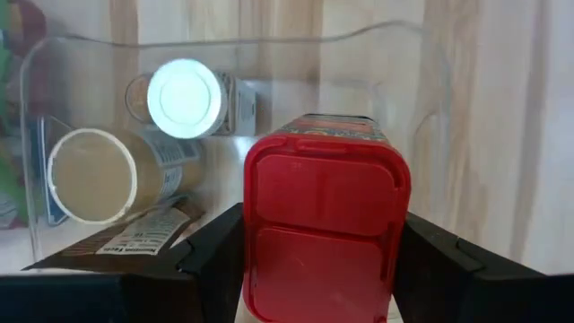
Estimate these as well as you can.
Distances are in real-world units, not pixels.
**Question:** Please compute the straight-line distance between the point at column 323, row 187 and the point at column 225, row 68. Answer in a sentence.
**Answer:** The straight-line distance between the point at column 323, row 187 and the point at column 225, row 68 is 22.7 cm.

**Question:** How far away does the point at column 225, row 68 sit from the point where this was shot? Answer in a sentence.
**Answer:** The distance from the camera to the point at column 225, row 68 comes out to 27.5 cm.

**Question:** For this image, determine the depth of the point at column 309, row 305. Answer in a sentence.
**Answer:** Measured from the camera, the point at column 309, row 305 is 9.2 cm away.

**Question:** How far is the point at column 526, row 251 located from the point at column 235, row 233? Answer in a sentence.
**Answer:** Taking depth into account, the point at column 526, row 251 and the point at column 235, row 233 are 30.4 cm apart.

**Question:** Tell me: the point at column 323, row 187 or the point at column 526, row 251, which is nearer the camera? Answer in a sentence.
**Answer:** Between the point at column 526, row 251 and the point at column 323, row 187, the nearer to the camera turns out to be the point at column 323, row 187.

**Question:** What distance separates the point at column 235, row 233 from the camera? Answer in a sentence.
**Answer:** Measured from the camera, the point at column 235, row 233 is 8.3 cm away.

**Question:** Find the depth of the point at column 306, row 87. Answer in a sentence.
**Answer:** The image puts the point at column 306, row 87 at a depth of 26.9 cm.

